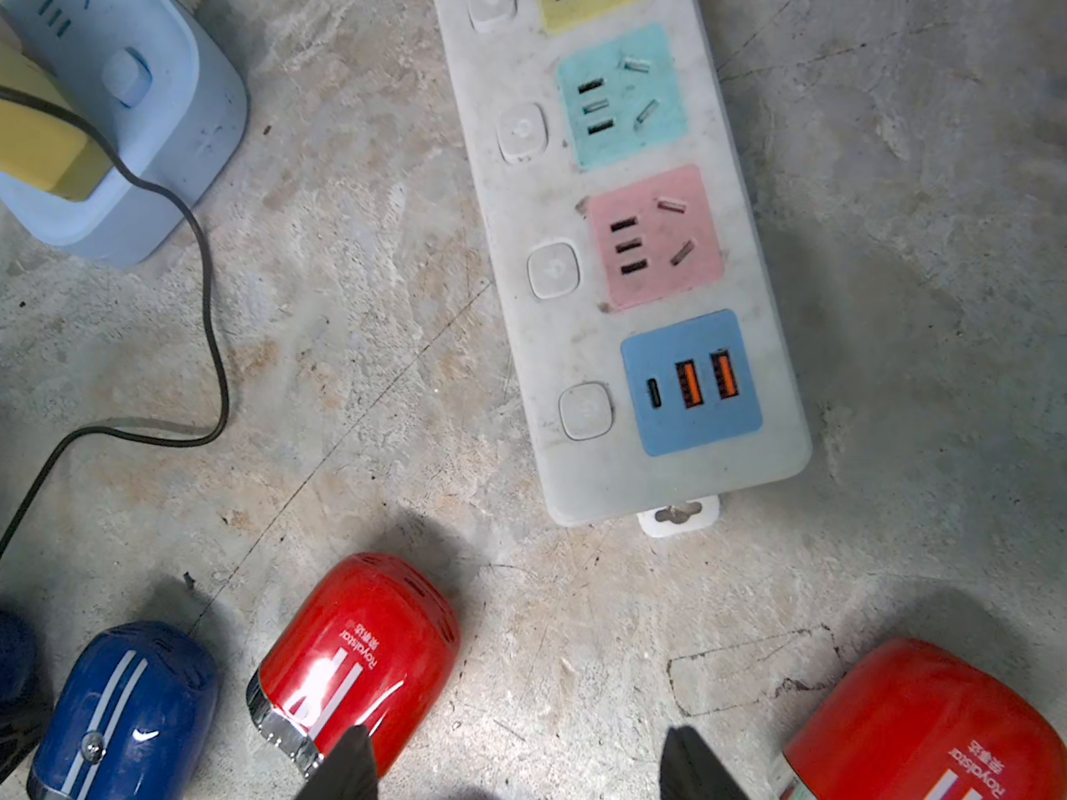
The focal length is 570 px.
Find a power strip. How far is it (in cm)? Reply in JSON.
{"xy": [598, 480], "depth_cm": 17.0}
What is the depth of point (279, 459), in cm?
22.2
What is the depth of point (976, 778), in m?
0.15
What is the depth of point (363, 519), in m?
0.22
